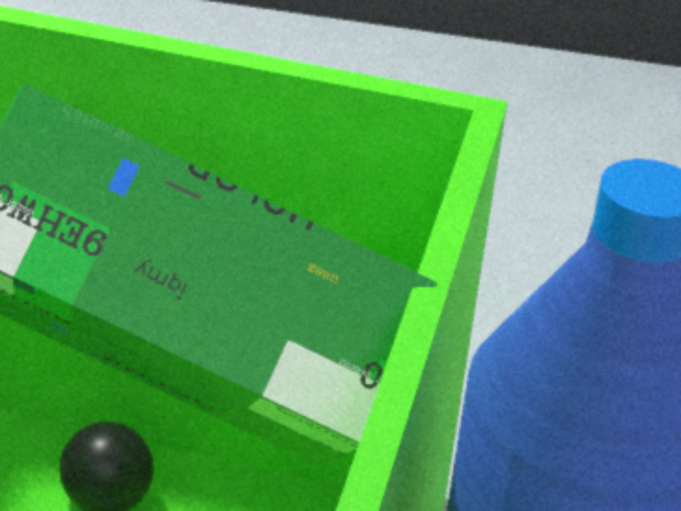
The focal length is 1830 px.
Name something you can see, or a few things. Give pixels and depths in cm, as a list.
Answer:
- bottle (597, 431): 54.1 cm
- box (178, 278): 62.2 cm
- ball (105, 469): 81.2 cm

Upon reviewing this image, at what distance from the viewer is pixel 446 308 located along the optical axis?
64.7 cm

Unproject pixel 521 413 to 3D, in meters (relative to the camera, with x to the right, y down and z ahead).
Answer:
(0.054, 0.047, 0.551)

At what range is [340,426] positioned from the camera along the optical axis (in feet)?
2.042

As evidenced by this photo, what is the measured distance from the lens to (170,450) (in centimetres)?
87.8

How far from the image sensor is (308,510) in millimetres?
853

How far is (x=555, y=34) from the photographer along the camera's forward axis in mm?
1227

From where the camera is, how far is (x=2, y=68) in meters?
0.777

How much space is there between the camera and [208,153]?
2.550 feet

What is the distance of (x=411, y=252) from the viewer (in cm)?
78.2

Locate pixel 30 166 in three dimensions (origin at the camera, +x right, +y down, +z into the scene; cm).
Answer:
(-10.6, -3.0, 62.1)
